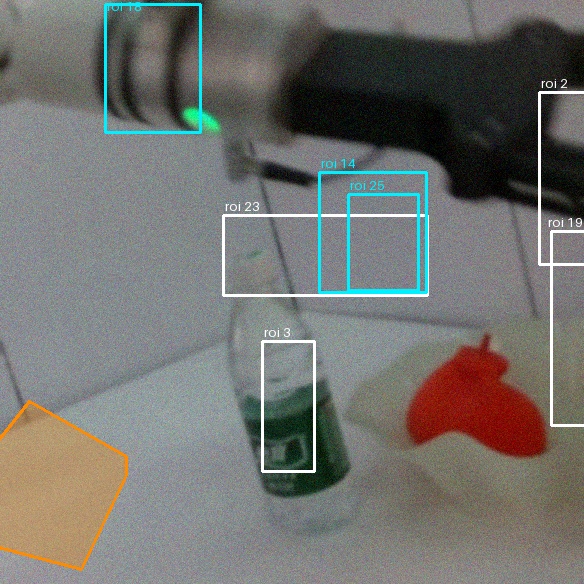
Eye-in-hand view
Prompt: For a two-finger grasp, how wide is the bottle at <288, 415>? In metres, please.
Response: About 0.058 m

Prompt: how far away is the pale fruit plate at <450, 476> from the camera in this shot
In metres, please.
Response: About 0.429 m

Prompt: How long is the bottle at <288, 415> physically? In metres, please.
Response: About 0.179 m

